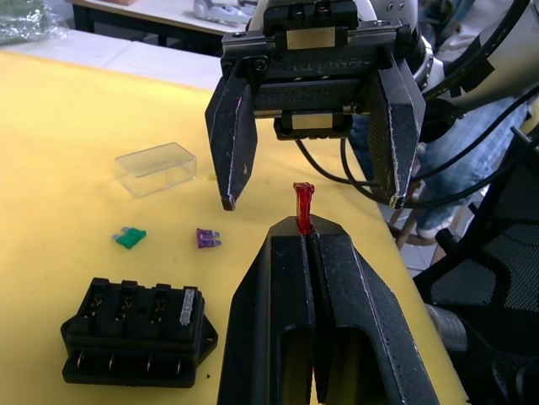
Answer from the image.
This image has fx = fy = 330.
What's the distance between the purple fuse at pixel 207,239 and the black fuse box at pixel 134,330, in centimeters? ~9.8 cm.
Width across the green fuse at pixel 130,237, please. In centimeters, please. ~1.7 cm.
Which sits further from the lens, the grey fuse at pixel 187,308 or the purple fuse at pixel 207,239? The purple fuse.
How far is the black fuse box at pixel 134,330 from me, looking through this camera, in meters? ~0.161 m.
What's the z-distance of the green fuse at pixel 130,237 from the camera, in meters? ~0.239 m.
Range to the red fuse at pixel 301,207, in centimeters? ~9.0 cm.
